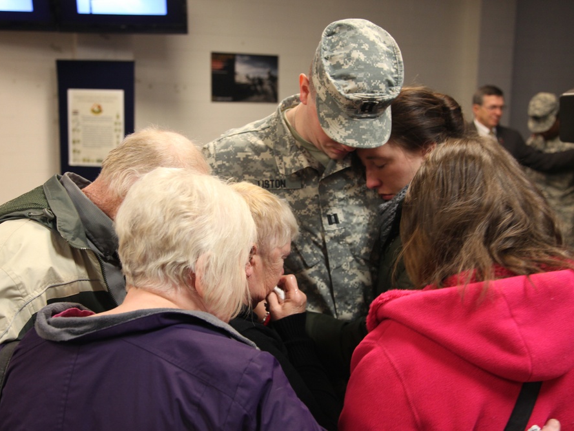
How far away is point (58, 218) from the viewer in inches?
53.4

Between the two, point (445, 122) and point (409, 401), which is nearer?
point (409, 401)

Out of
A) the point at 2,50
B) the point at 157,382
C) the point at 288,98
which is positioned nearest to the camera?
the point at 157,382

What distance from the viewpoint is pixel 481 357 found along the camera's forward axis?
0.94 m

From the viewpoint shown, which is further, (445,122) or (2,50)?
(2,50)

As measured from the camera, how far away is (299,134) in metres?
1.88

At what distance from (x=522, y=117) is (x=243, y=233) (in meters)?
4.80

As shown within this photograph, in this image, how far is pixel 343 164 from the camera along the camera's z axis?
1.86m

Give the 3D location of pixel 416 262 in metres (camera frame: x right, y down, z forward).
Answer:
(0.28, 0.10, 1.15)

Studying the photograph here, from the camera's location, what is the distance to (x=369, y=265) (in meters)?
1.89

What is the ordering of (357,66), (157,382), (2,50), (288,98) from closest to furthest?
(157,382) → (357,66) → (288,98) → (2,50)

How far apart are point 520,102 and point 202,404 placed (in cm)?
505

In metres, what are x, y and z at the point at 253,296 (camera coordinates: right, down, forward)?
(-0.10, 0.23, 1.55)

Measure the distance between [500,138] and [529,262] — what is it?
3832 mm

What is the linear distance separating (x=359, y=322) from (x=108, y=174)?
887mm

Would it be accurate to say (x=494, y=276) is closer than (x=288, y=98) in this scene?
Yes

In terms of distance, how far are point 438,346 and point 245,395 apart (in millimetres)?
369

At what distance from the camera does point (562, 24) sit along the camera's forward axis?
16.9 feet

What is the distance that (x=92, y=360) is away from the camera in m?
0.91

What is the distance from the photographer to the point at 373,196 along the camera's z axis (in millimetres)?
1910

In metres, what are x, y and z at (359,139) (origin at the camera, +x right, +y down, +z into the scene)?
(0.22, -0.23, 1.64)

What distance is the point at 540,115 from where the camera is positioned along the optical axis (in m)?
4.50

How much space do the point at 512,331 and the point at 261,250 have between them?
31.2 inches
